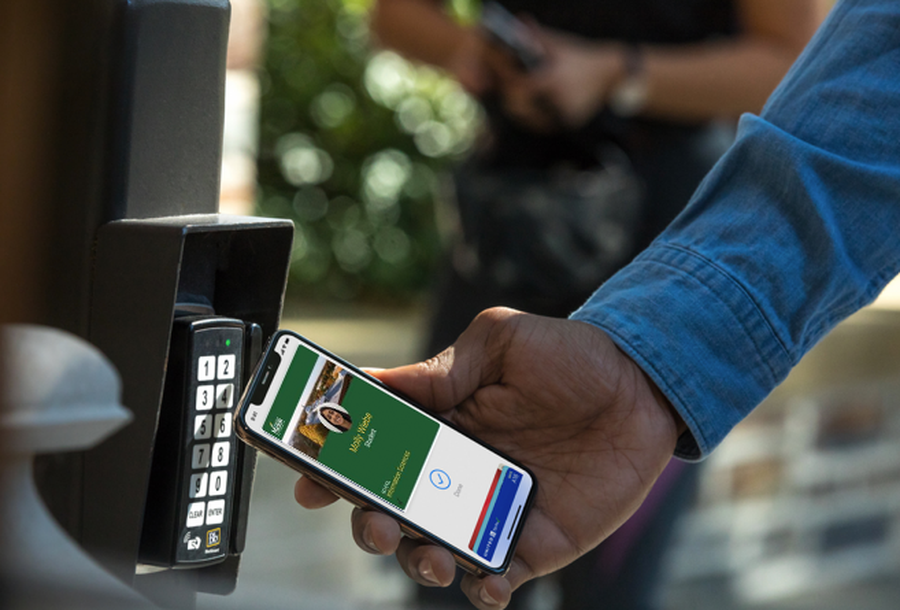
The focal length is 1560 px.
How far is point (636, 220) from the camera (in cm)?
116.8
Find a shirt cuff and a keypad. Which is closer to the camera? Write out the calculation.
Shirt cuff: at (692, 340), depth ≈ 80.7 cm
Keypad: at (210, 444), depth ≈ 70.4 cm
Depths: 70.4 < 80.7
Closer to the camera: keypad
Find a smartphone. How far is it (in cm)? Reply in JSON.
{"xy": [385, 454], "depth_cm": 77.9}
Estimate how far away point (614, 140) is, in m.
1.183
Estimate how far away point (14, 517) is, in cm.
65.5
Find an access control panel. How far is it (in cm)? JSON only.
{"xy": [195, 446], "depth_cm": 69.6}
